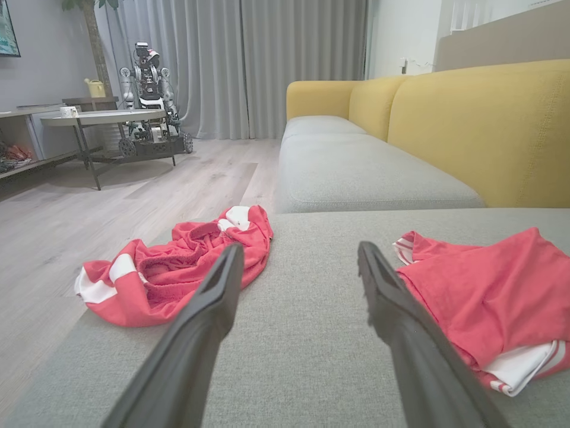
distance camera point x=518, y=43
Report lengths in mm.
1001mm

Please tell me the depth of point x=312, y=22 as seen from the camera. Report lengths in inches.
123.5in

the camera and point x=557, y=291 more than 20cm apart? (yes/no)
Yes

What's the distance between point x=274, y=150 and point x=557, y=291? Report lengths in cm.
271.1cm

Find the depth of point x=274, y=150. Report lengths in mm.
2865mm

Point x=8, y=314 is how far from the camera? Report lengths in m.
0.910m

